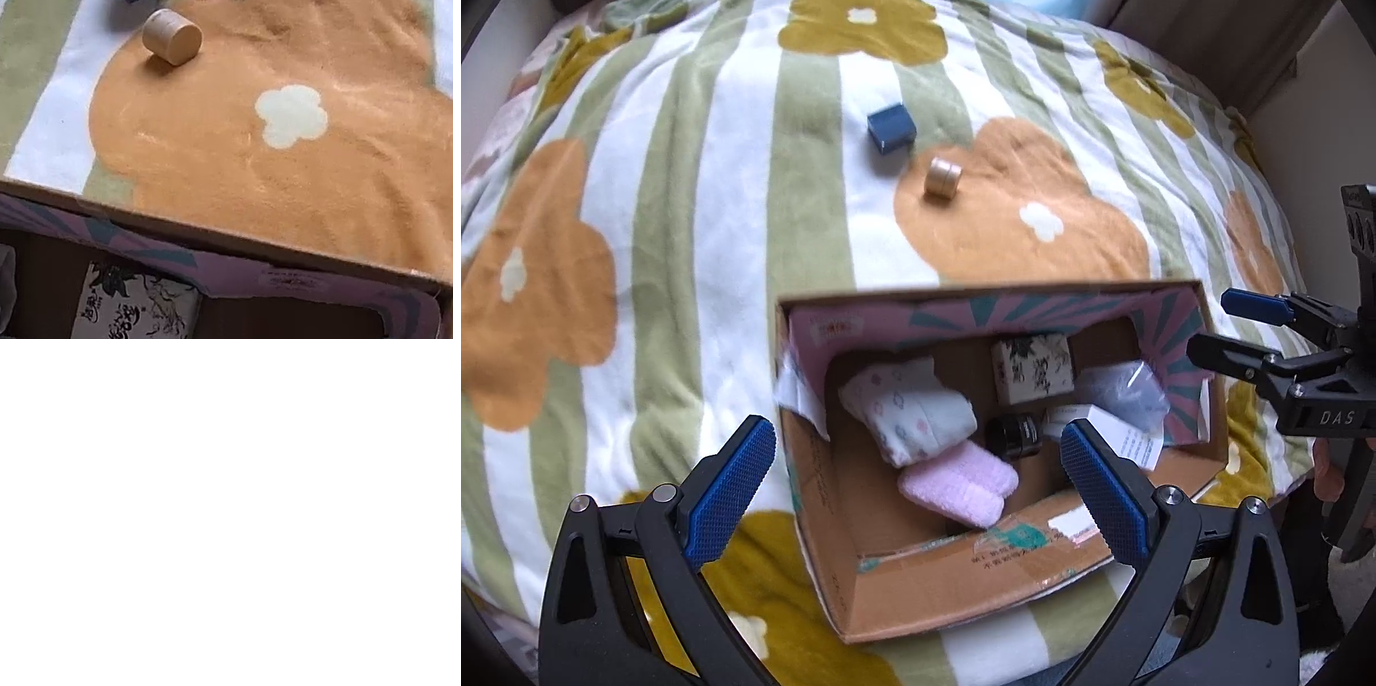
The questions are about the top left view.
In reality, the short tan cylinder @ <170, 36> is 4.0 cm wide.
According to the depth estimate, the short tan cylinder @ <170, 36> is 28.2 cm from the camera.
